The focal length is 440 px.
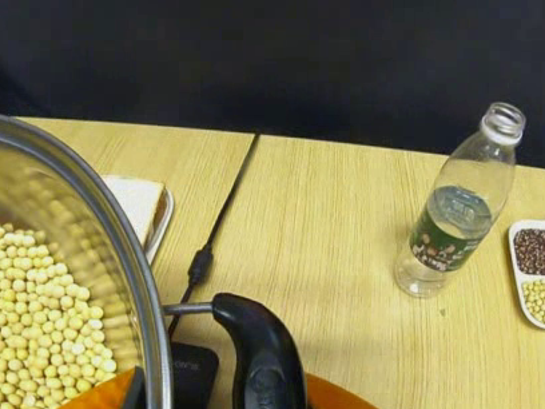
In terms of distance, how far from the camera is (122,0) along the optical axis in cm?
40.4

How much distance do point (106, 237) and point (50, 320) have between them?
2.70 inches

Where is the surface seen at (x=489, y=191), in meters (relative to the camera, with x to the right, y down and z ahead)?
(0.136, -0.007, 0.240)

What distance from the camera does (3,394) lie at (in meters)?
0.140

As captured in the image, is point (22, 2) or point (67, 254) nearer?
point (67, 254)

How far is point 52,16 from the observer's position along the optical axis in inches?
16.53

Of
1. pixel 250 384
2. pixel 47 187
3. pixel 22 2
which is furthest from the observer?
pixel 22 2

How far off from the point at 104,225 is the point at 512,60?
0.465 m

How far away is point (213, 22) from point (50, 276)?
36.5 centimetres

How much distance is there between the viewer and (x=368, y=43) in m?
0.425

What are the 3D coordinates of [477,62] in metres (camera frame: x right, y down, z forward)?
(0.238, -0.175, 0.417)

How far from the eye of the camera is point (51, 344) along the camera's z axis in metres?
0.159

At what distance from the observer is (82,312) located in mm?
169

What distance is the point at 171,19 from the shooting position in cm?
42.4

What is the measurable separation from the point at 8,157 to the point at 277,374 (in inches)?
5.69

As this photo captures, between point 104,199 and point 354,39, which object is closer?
point 104,199

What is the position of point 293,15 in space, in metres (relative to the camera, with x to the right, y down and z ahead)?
(0.028, -0.224, 0.410)

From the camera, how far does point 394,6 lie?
0.383 m

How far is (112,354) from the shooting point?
15.8 centimetres

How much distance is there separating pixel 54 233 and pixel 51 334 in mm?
53

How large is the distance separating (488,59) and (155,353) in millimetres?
469

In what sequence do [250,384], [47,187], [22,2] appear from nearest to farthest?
[250,384], [47,187], [22,2]
